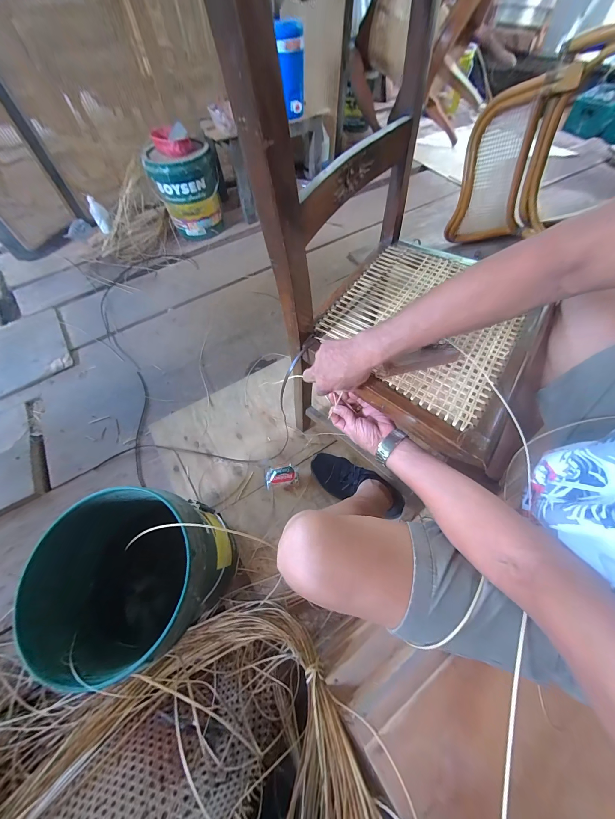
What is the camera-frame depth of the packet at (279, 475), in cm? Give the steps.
Opposite edges: (265, 480), (298, 474)
Physical size across the view ≈ 10.2 cm
Size in pixels = √((298 − 265)² + (480 − 474)²) = 34 px
Focal length ≈ 280 px
Depth = focal length × physical size / size in pixels = 280 × 10.2 / 34 = 84.0 cm
